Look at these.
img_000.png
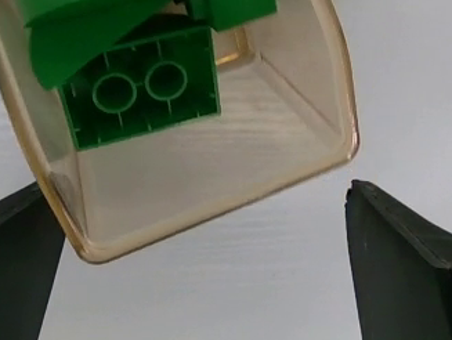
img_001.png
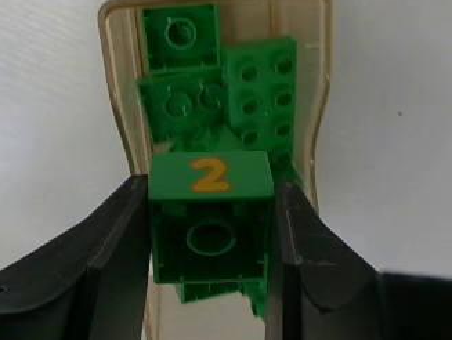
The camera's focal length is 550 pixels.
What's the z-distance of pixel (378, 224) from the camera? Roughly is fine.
30cm

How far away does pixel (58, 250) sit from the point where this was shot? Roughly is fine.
9cm

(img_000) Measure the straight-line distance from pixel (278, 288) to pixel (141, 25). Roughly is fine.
17cm

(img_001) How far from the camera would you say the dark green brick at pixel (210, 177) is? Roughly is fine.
14cm

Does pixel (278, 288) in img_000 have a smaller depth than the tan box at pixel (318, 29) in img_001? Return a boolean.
false

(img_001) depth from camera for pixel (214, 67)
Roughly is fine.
23cm

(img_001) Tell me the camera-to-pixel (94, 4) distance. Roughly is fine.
24cm

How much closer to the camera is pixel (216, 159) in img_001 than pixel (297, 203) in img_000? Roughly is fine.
10cm

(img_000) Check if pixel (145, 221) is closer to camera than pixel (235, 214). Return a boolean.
true

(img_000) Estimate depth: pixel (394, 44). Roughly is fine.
21cm

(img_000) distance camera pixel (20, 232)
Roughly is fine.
12cm

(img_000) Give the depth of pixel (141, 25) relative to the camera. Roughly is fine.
14cm

